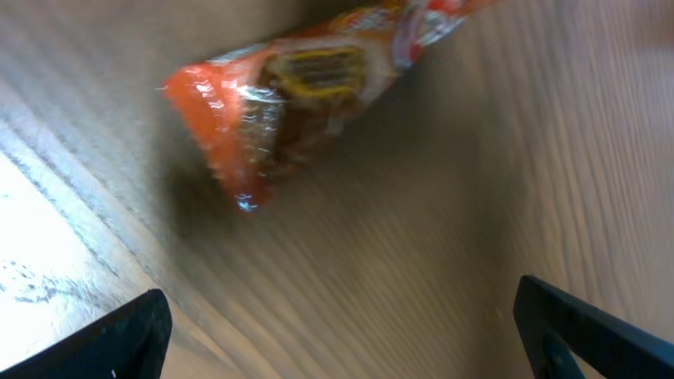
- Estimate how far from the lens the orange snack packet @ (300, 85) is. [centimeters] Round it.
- Looking through the camera, the orange snack packet @ (300, 85) is about 12cm away.
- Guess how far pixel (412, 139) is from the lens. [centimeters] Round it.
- The depth at pixel (412, 139) is 17cm.
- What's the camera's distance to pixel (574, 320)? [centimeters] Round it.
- From the viewpoint of this photo, pixel (574, 320) is 7cm away.
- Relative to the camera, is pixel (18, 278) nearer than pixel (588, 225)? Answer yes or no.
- yes
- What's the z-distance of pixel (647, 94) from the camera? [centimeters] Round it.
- Pixel (647, 94) appears at a camera distance of 25cm.
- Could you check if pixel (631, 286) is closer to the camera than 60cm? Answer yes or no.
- yes
